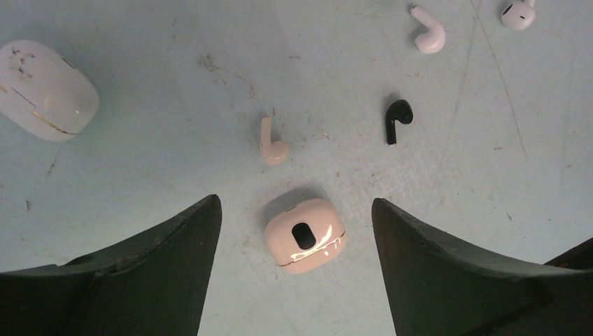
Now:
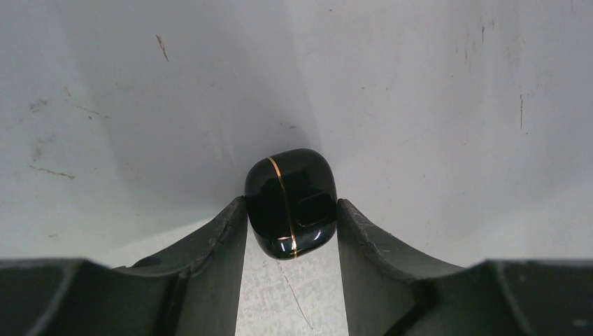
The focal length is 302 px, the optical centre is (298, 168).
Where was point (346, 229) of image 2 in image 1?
on the gripper
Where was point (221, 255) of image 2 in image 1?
on the gripper
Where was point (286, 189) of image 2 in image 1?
moved
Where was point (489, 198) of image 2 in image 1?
out of view
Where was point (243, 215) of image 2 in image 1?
on the gripper
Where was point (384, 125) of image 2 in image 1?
out of view
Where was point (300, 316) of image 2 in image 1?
out of view
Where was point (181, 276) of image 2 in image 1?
on the gripper
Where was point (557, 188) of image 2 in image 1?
out of view
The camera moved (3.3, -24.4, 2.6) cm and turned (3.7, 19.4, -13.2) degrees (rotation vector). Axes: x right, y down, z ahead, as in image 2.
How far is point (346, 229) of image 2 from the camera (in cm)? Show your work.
Same point in image 1: it moves with the camera, so can't triangulate
Depth by eye ≈ 11.5 cm
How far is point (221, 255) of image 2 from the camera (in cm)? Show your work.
Same point in image 1: it moves with the camera, so can't triangulate
Depth by eye ≈ 9.1 cm
